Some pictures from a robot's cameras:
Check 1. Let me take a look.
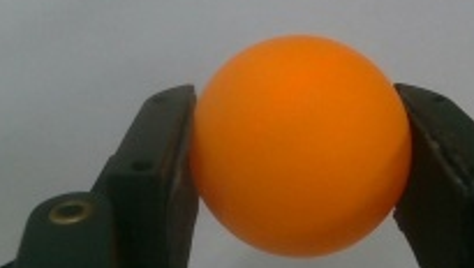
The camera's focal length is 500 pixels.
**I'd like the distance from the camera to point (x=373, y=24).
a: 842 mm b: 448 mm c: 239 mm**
c: 239 mm

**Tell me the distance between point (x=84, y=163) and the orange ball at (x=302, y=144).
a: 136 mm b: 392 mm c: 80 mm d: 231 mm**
a: 136 mm

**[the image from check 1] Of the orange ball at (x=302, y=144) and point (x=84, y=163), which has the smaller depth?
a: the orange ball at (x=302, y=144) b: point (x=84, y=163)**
a: the orange ball at (x=302, y=144)

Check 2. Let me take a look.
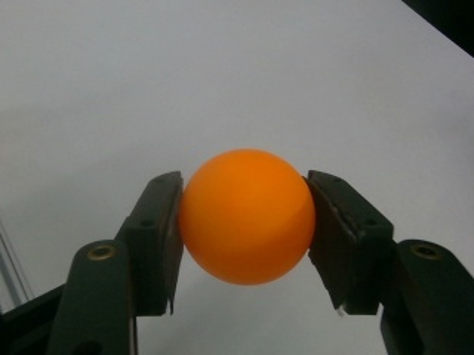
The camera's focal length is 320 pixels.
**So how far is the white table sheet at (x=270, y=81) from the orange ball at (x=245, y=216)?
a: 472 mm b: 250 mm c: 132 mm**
b: 250 mm

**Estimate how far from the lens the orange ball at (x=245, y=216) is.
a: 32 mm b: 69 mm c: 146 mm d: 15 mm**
b: 69 mm

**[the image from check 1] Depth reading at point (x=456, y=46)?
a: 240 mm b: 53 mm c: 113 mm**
a: 240 mm

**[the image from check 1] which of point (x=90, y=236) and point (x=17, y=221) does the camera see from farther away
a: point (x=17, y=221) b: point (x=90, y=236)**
a: point (x=17, y=221)

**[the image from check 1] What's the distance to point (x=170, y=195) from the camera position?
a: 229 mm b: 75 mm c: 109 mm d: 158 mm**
b: 75 mm

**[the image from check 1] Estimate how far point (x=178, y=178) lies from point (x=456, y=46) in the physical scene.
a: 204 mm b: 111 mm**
a: 204 mm

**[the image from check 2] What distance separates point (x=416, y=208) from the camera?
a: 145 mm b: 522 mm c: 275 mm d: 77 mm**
c: 275 mm

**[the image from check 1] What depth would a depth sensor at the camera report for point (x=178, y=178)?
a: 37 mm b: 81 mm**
b: 81 mm

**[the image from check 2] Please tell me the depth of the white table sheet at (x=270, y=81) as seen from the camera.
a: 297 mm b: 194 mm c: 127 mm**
a: 297 mm

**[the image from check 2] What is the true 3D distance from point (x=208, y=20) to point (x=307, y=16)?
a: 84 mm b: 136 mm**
b: 136 mm

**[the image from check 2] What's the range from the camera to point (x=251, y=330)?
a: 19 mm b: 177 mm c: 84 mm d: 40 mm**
b: 177 mm

